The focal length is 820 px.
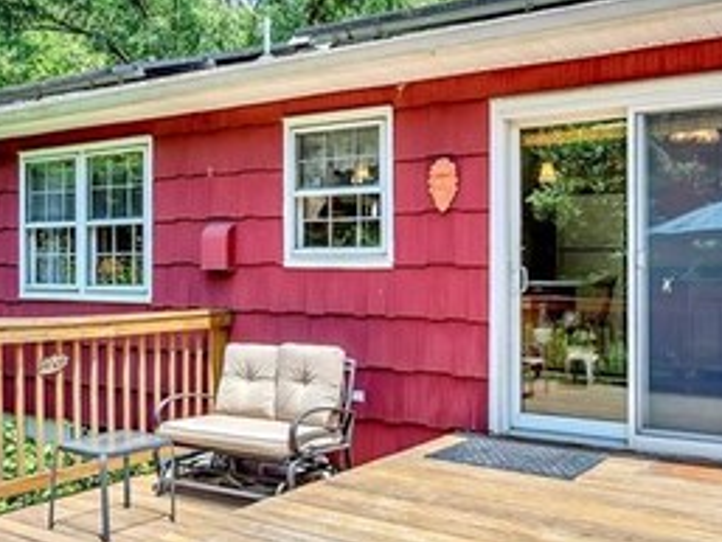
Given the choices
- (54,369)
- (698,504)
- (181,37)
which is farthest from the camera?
(181,37)

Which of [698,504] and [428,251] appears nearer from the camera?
[698,504]

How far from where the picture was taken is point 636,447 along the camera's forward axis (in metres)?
4.28

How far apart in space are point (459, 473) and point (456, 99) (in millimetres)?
2166

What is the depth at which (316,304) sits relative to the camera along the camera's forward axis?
18.6 feet

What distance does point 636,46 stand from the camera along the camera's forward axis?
4.02 meters

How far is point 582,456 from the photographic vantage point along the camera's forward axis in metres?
4.24

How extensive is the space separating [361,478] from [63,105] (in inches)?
158

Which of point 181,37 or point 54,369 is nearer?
point 54,369

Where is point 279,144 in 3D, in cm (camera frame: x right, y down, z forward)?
(-53, -89, 582)

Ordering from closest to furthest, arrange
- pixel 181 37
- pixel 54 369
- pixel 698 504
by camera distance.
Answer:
1. pixel 698 504
2. pixel 54 369
3. pixel 181 37

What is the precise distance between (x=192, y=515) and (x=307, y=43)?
322 cm

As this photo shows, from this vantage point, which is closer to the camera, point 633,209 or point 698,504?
point 698,504

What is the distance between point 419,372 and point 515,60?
2.00 m

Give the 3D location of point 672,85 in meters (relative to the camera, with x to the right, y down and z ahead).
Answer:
(1.62, -0.96, 3.99)

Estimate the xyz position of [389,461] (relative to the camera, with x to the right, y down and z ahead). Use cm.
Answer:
(18, 100, 437)

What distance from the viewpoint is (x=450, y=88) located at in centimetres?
484

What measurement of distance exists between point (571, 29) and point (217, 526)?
272 cm

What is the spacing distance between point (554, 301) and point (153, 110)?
3466 millimetres

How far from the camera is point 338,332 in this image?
5.56 m

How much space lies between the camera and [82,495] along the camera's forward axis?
5.11 m

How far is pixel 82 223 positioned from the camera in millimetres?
7336

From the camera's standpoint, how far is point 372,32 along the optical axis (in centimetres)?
534
